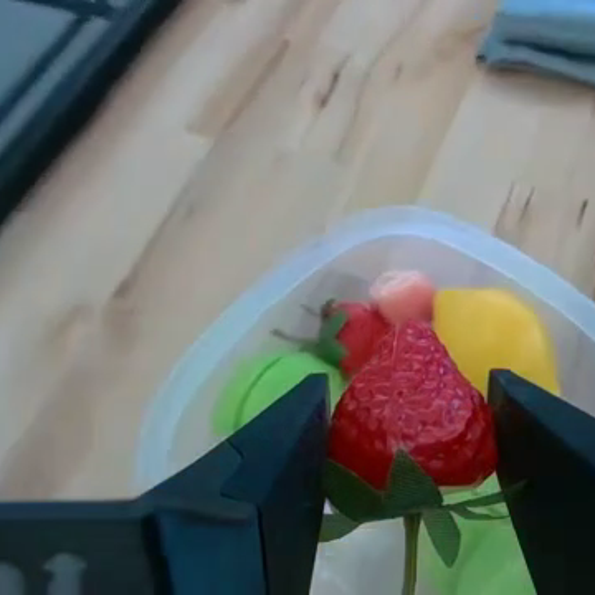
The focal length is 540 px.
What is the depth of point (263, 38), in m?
0.36
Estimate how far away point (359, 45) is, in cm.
34.2
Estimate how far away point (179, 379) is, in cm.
20.9
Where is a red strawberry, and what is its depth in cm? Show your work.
Position in the image: (412, 407)
Endpoints: (350, 469), (468, 382)
Apparent span = √((468 - 350)² + (469 - 382)²) = 147 px
Real span ≈ 2.6 cm
Depth = focal length × real span / apparent span = 540 × 2.6 / 147 = 9.6 cm
